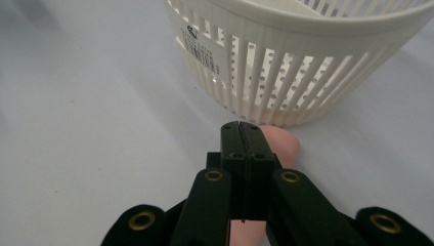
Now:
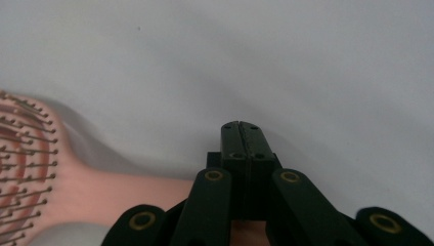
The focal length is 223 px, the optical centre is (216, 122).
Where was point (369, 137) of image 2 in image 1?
out of view
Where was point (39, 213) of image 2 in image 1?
out of view
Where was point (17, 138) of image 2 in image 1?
out of view
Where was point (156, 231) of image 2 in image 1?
on the gripper
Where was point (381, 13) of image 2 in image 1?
out of view
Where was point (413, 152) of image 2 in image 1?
out of view
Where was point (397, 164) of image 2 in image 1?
out of view
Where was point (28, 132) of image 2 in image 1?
out of view
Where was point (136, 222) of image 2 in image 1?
on the gripper
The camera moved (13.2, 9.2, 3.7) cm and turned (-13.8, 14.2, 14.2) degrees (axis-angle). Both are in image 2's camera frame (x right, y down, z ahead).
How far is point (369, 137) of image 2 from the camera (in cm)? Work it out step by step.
Same point in image 1: out of view, so can't triangulate
Depth by eye ≈ 12.7 cm
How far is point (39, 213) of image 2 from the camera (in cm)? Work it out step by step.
Same point in image 1: out of view, so can't triangulate
Depth by eye ≈ 8.4 cm
